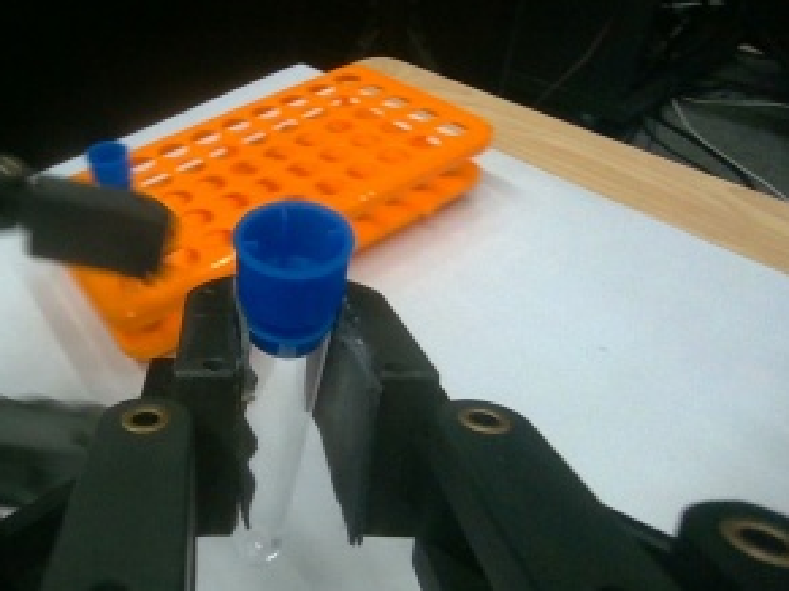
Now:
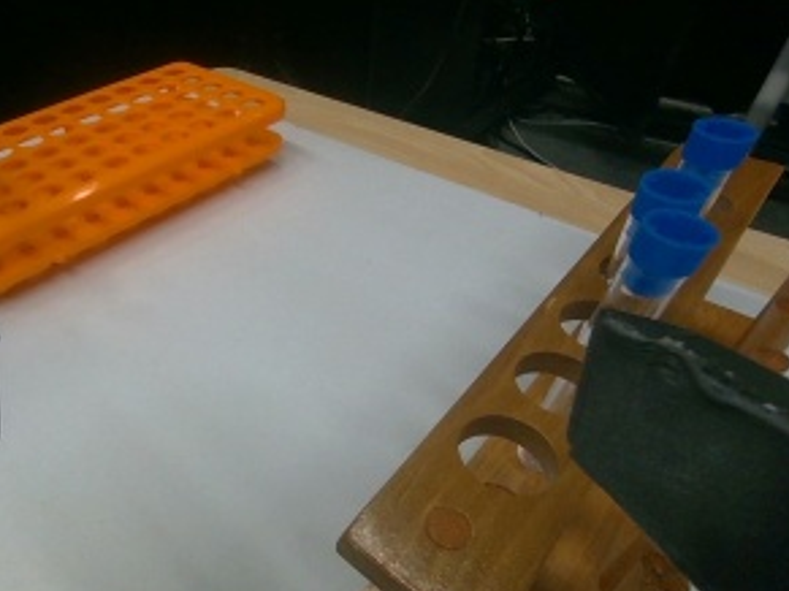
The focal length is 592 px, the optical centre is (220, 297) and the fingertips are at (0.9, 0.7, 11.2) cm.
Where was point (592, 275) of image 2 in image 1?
out of view
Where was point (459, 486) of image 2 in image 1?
out of view
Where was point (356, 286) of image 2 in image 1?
[592, 385]
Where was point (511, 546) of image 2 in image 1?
out of view
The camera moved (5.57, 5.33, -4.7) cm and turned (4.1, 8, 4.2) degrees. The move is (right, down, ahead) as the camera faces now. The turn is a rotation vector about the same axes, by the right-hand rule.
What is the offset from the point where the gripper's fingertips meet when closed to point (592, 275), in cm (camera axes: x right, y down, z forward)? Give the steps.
Same point in image 1: out of view, so can't triangulate
Depth by eye ≈ 18.8 cm
Right of the camera = (x - centre x) × depth / focal length = (592 - 220) × 18.8 / 592 = 11.8 cm
Down from the camera = (y - centre y) × depth / focal length = (275 - 297) × 18.8 / 592 = -0.7 cm
From the fingertips = (right, down, depth) - fingertips = (11.8, -0.7, 18.8) - (0.9, 0.7, 11.2) = (10.9, -1.4, 7.6) cm
Between the fingers? no
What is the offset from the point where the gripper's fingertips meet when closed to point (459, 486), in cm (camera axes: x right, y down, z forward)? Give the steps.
Same point in image 1: out of view, so can't triangulate
Depth by eye ≈ 13.7 cm
Right of the camera = (x - centre x) × depth / focal length = (459 - 220) × 13.7 / 592 = 5.5 cm
Down from the camera = (y - centre y) × depth / focal length = (486 - 297) × 13.7 / 592 = 4.4 cm
From the fingertips = (right, down, depth) - fingertips = (5.5, 4.4, 13.7) - (0.9, 0.7, 11.2) = (4.6, 3.7, 2.5) cm
Between the fingers? no
